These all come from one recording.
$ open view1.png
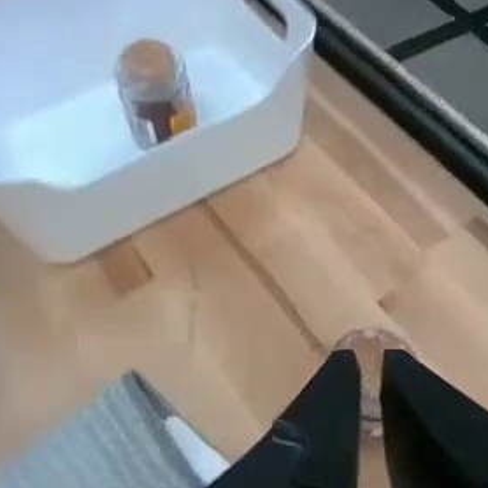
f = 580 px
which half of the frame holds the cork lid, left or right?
left
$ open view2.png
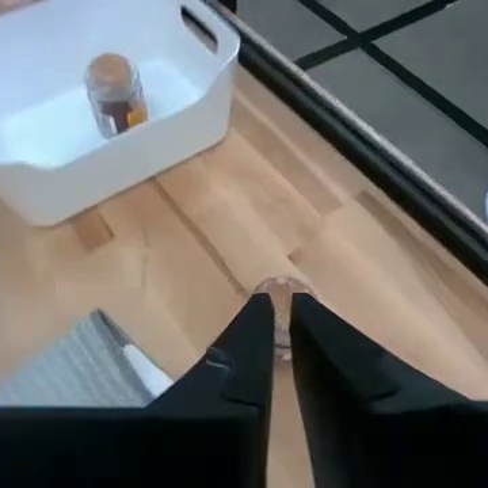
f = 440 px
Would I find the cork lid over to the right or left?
left
